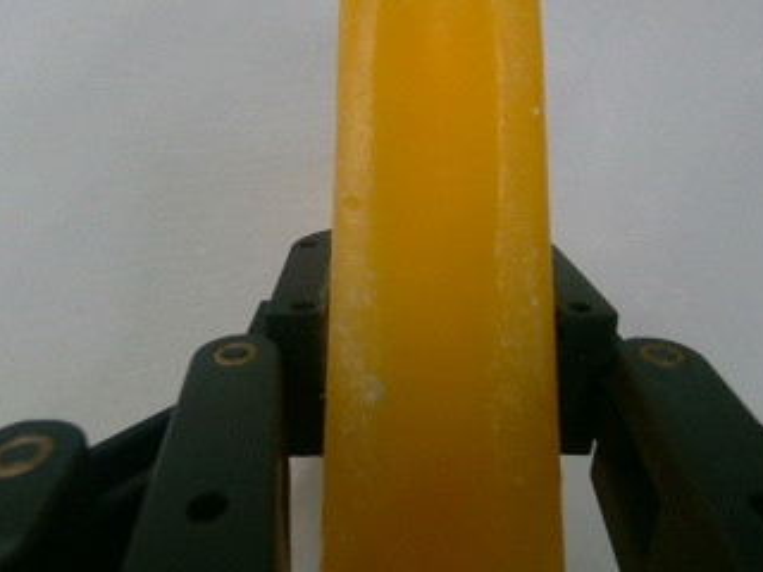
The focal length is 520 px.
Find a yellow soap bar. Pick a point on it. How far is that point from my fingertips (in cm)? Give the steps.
Where the fingertips would meet: pixel (409, 263), depth ≈ 10.8 cm
Yellow soap bar: pixel (444, 475), depth ≈ 6.9 cm
Ahead = object depth - fingertip depth = 6.9 - 10.8 = -3.9 cm
Right of the fingertips ≈ 0.3 cm
Down from the fingertips ≈ 3.0 cm
Straight-line distance = √(ahead² + right² + down²) = √((-3.9)² + 0.3² + 3.0²) = 4.9 cm
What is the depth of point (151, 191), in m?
0.14
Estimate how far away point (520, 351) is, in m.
0.07
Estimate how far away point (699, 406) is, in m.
0.07
